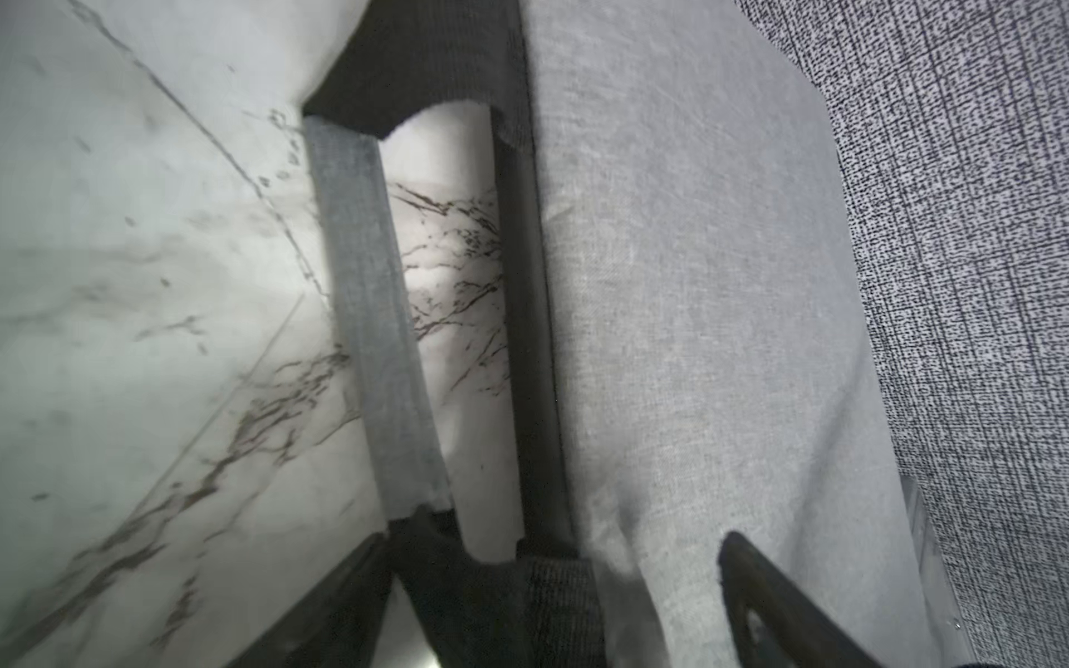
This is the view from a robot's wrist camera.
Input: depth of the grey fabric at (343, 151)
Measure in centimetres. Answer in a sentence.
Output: Its depth is about 9.9 cm.
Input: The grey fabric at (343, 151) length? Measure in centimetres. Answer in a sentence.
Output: My estimate is 9.8 cm.
